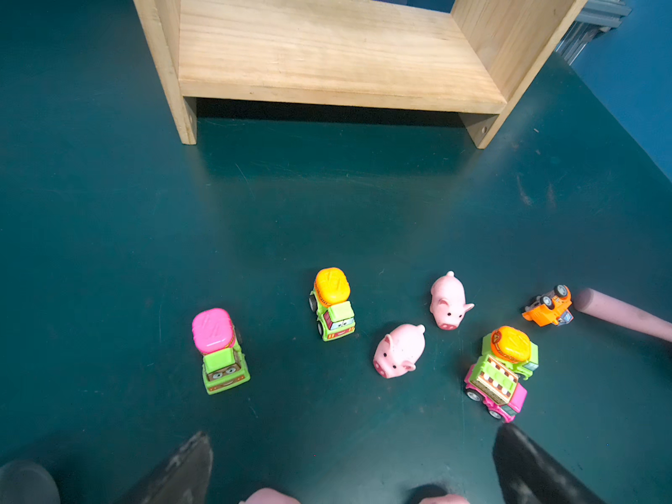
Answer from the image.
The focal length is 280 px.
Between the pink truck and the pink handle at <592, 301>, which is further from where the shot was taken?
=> pink handle
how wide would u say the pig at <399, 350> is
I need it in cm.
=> 3.4
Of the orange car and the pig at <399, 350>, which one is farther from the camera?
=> orange car
